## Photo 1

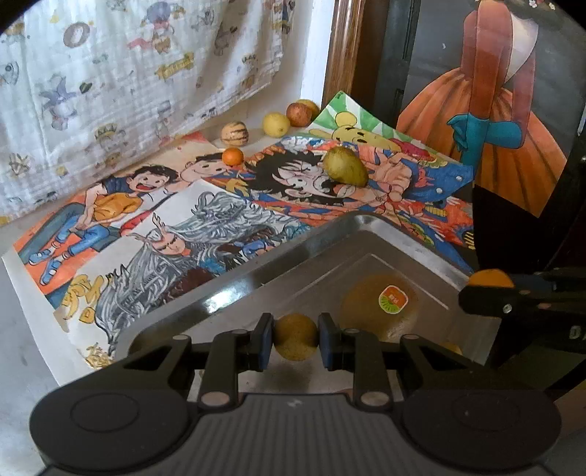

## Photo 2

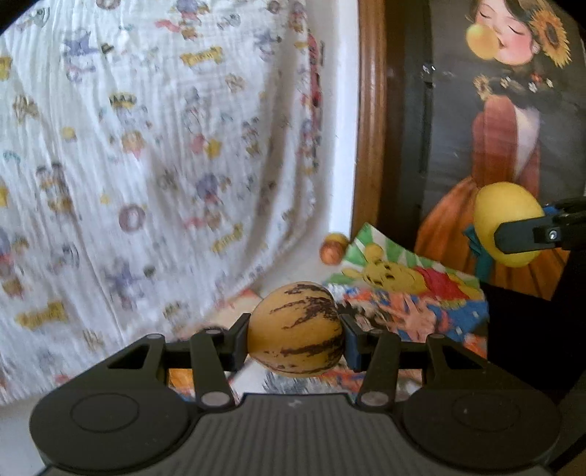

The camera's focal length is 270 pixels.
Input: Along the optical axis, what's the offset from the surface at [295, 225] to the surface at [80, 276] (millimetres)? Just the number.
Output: -364
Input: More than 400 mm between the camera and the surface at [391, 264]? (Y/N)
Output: Y.
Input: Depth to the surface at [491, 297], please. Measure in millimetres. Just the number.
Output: 774
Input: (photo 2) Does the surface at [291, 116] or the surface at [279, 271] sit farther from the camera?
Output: surface at [279, 271]
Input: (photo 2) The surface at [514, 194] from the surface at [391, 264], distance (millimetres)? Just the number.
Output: 599
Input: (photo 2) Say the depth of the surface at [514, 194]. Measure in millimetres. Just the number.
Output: 130
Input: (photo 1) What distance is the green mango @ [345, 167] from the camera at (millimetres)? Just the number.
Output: 374
